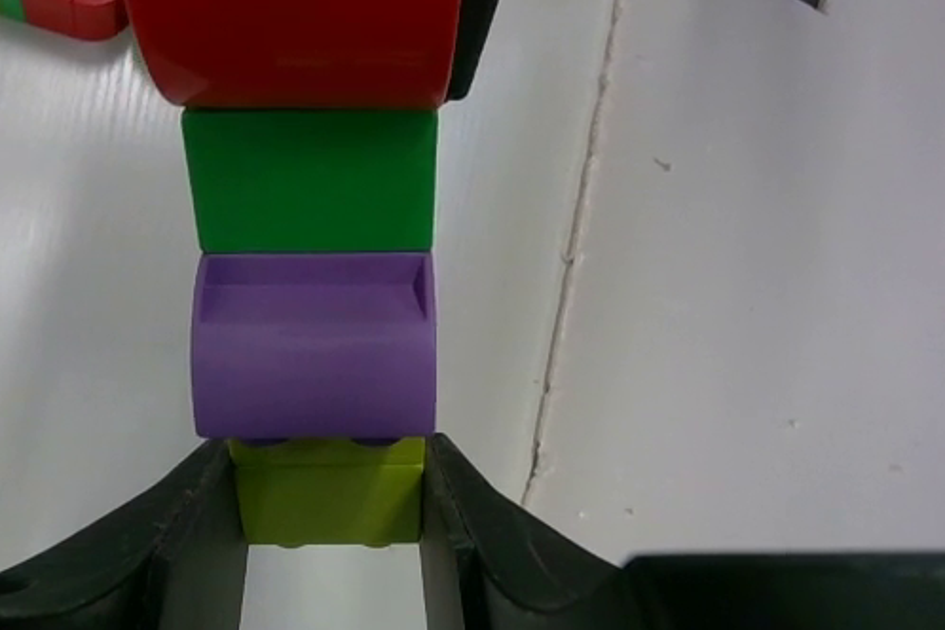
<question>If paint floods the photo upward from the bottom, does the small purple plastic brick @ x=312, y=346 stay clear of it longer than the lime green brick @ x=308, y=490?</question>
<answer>Yes</answer>
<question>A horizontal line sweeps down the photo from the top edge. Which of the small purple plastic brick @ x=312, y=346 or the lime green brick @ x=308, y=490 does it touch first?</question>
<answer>The small purple plastic brick</answer>
